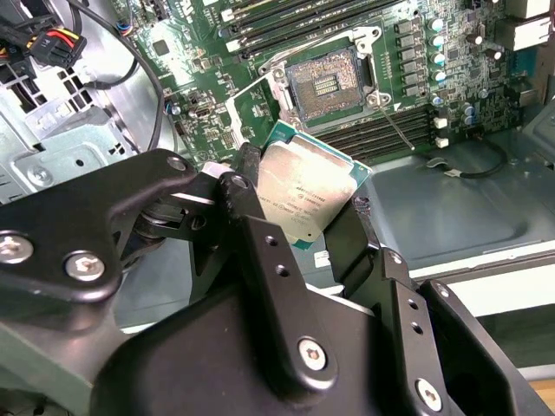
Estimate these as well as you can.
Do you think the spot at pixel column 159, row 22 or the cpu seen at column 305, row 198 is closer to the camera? The cpu seen at column 305, row 198.
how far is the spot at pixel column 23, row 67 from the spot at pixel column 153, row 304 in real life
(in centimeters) 18.8 cm.
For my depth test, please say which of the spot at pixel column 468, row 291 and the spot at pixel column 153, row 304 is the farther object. The spot at pixel column 153, row 304.
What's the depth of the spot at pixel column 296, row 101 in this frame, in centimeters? 30.1 cm.
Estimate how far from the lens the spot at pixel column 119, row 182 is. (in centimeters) 8.6 cm.
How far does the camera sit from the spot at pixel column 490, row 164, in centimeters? 28.8 cm.
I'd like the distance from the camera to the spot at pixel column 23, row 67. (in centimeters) 21.2 cm.
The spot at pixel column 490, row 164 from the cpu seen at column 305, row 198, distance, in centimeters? 22.2 cm.
